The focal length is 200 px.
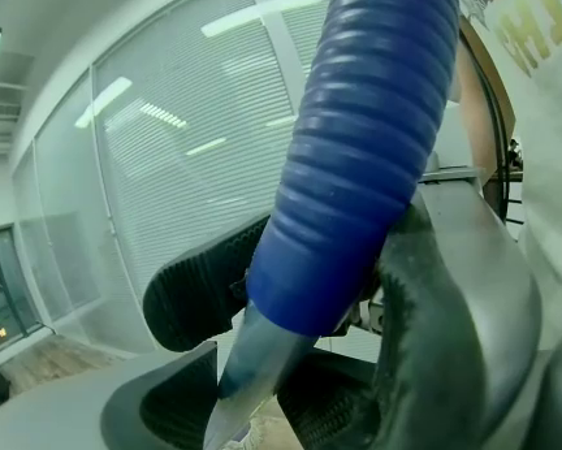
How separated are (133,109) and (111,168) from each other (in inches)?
15.89

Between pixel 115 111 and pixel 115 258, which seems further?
pixel 115 258

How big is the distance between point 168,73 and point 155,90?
0.393 feet

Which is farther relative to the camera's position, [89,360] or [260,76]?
[89,360]

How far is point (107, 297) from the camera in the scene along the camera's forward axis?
1.163m

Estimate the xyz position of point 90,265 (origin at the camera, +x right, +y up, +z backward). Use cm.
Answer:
(-157.2, -31.5, -114.1)

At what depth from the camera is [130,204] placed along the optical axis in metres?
0.984

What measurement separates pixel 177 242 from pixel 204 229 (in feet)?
0.658

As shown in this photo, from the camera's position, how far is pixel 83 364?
113.9cm

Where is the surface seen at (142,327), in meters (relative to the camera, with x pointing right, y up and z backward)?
(-1.041, -0.782, -1.138)

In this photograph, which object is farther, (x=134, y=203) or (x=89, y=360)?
(x=89, y=360)

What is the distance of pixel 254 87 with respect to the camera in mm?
803

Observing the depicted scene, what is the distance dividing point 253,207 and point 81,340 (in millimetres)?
2894

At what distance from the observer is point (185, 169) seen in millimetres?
905

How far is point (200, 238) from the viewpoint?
37.53 inches

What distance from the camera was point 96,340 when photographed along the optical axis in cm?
134.7

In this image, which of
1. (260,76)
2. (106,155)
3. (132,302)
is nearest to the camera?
(260,76)

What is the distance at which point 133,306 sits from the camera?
3.661 feet

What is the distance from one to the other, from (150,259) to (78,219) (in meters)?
0.869

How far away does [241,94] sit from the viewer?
814 mm

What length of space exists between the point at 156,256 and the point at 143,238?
0.144 metres

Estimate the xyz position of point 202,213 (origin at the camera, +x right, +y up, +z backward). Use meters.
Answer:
(-0.391, 0.061, -0.929)

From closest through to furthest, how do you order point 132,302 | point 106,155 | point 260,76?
point 260,76 → point 106,155 → point 132,302
